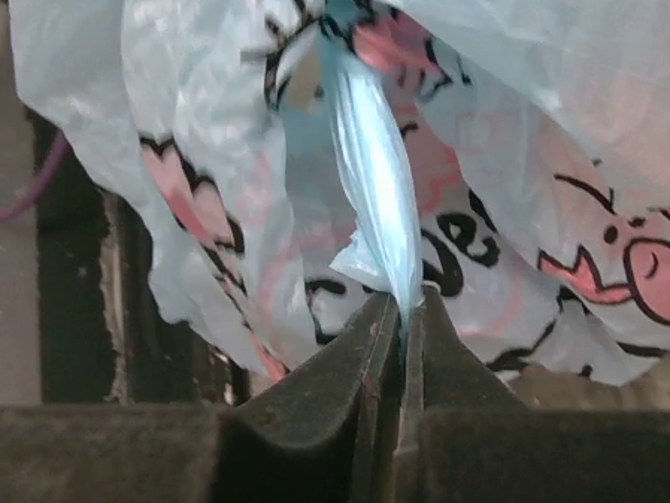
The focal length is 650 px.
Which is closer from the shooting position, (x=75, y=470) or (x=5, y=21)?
(x=75, y=470)

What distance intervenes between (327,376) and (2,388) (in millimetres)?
375

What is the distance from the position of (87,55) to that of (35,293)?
0.869 feet

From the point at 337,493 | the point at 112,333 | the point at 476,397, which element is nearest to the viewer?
the point at 337,493

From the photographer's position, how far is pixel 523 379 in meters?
0.31

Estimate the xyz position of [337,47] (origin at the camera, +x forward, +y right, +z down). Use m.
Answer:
(0.153, 0.001, -0.048)

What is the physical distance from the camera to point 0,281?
42.6 cm

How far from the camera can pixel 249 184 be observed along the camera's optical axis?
5.84 inches

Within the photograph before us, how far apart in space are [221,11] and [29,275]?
0.32 meters

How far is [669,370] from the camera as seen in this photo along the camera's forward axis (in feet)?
0.93

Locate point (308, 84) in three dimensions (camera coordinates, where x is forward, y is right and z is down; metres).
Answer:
(0.154, -0.006, -0.040)

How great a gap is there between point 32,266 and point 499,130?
0.34m

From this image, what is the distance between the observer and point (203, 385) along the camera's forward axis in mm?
368

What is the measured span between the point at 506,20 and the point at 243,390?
268 mm

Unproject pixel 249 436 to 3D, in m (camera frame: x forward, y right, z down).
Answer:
(0.040, -0.005, 0.011)

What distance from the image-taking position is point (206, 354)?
370 mm

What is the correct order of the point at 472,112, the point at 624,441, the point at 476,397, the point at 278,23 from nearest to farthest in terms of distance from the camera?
the point at 624,441 < the point at 476,397 < the point at 278,23 < the point at 472,112

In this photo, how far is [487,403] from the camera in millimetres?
80

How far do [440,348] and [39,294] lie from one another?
36.4cm

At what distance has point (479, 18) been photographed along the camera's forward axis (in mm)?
137

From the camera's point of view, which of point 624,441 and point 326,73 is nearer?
point 624,441

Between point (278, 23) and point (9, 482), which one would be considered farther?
point (278, 23)

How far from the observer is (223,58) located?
14.7cm
